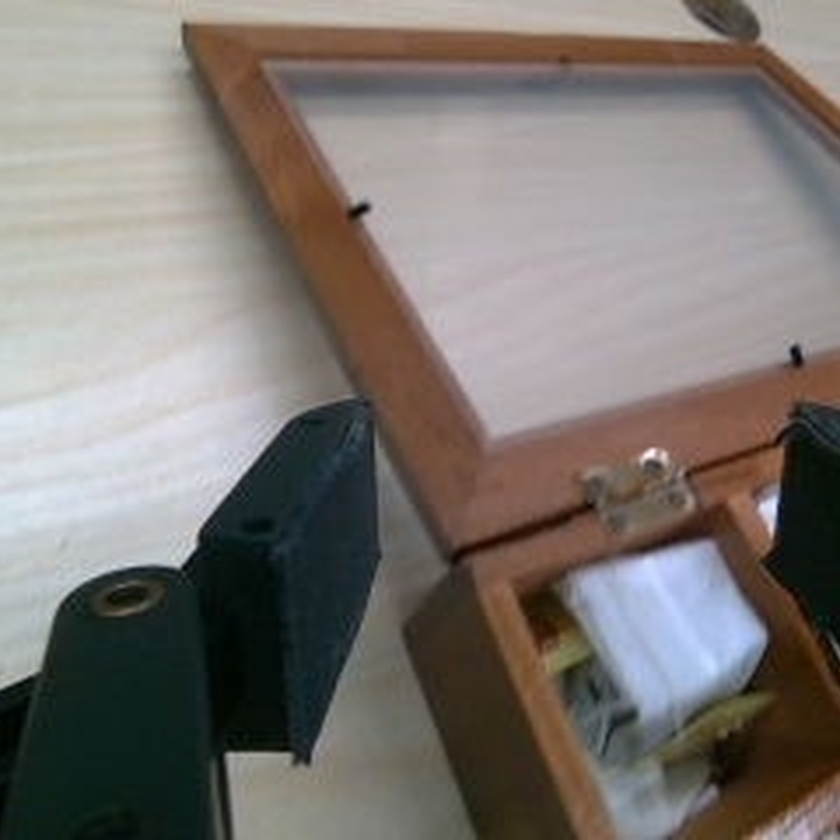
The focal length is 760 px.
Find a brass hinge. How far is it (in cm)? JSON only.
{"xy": [638, 491], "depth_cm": 15.8}
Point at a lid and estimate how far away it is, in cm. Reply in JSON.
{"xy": [628, 253], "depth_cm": 27.1}
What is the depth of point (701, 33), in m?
0.374
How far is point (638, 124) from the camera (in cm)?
31.4
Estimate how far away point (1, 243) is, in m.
0.189
